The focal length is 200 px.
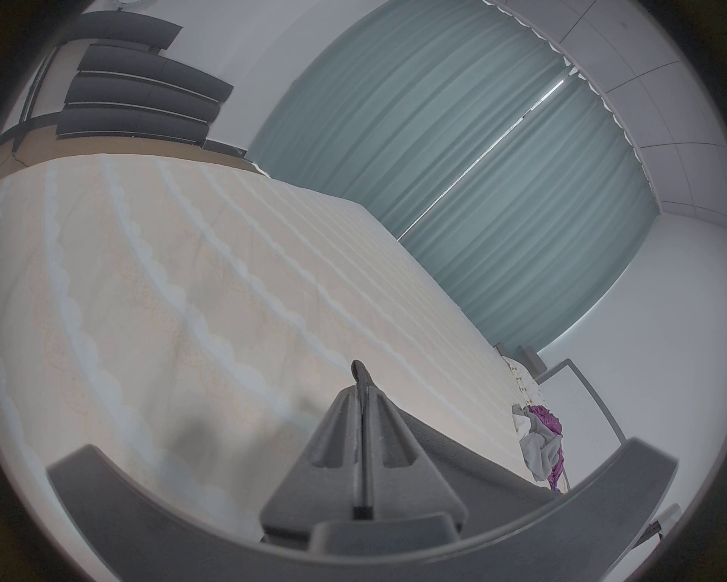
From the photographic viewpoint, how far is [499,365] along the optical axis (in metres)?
0.915

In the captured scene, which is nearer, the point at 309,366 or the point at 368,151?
the point at 309,366

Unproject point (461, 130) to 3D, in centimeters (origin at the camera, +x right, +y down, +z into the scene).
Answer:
(68.2, -111.7, 103.7)

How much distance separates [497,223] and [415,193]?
0.628 metres

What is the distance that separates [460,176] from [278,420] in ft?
5.083

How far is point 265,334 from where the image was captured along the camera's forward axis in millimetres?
157

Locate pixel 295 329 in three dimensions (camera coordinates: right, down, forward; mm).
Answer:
(-67, 37, 185)

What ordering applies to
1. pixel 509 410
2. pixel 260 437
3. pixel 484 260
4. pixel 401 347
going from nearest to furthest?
pixel 260 437, pixel 401 347, pixel 509 410, pixel 484 260

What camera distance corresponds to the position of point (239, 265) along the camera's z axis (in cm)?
18.4

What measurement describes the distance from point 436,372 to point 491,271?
4.358ft

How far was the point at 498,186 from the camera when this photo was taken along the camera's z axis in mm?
1108

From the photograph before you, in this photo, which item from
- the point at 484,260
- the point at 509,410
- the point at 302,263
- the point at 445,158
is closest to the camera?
the point at 302,263

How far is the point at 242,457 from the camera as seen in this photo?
0.271 ft

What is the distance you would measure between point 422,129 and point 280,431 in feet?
5.391

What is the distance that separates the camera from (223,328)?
0.132m

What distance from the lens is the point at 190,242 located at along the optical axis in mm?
153

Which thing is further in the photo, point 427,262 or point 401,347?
point 427,262

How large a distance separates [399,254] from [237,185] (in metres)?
0.714

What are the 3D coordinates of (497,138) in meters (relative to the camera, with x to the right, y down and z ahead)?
(0.939, -1.068, 0.987)

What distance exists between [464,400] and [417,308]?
0.246 m

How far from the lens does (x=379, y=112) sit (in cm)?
111.6

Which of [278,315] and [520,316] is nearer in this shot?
[278,315]

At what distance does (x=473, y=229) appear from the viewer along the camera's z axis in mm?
1259
